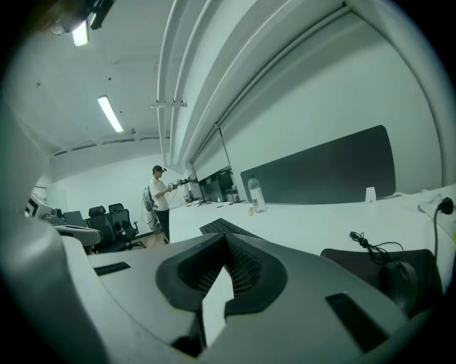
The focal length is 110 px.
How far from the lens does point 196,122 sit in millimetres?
1567

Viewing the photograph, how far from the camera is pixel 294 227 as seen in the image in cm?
31.5

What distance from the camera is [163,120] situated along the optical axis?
4.306 ft

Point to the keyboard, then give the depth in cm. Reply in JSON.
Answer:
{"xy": [224, 227], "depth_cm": 47.1}

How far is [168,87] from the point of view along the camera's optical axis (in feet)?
5.19

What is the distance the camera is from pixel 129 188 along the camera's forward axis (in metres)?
2.75

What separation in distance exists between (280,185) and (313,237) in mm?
336

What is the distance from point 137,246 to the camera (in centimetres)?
203.4

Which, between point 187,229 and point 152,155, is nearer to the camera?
point 187,229

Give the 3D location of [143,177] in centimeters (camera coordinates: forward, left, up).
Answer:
(306.8, 280.3, 10.7)

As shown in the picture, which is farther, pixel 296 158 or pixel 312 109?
pixel 312 109

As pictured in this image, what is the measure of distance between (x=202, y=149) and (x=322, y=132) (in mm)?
1988

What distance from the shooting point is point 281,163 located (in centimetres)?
49.8

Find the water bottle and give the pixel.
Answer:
(255, 193)

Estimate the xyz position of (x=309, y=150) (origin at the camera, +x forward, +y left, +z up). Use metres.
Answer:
(0.372, -0.338, 0.125)

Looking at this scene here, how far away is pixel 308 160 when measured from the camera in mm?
389

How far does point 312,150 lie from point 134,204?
4182 mm

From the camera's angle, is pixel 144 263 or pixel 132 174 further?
pixel 132 174

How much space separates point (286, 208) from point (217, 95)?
3.944 ft
